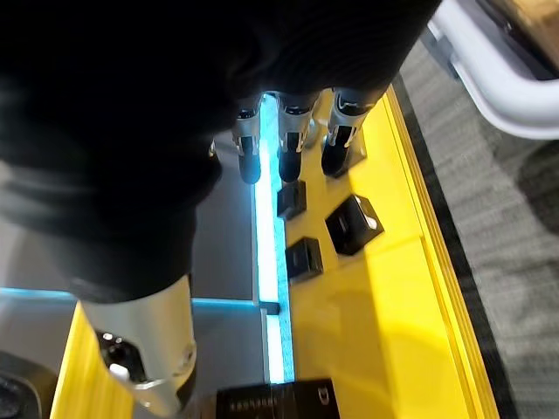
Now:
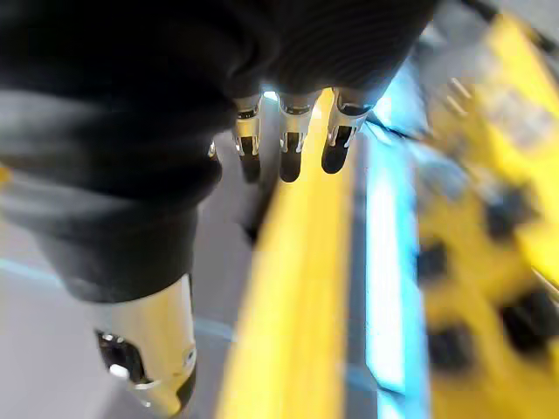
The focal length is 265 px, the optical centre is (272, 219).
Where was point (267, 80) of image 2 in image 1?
on the gripper
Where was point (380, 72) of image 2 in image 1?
on the gripper
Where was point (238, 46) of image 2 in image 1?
on the gripper
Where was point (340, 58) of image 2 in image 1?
on the gripper
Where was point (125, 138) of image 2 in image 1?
on the gripper
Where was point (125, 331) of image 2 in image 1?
on the gripper
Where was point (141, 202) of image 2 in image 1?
on the gripper
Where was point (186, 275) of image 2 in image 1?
on the gripper
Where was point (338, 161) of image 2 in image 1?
on the gripper
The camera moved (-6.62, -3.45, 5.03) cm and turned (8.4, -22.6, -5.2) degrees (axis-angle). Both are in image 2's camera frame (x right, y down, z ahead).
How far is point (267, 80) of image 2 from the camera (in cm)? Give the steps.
In image 1: it moves with the camera, so can't triangulate
Estimated depth ≈ 6.9 cm
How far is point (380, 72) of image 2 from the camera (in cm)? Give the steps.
In image 1: it moves with the camera, so can't triangulate
Estimated depth ≈ 7.3 cm
